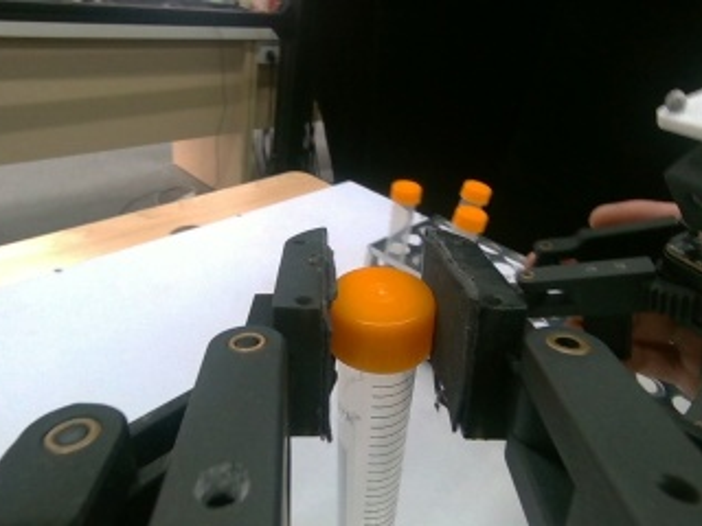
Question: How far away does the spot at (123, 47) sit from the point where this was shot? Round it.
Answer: 1.4m

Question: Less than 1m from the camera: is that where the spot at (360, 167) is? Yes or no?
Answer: no

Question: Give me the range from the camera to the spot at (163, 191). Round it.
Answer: 2.1m

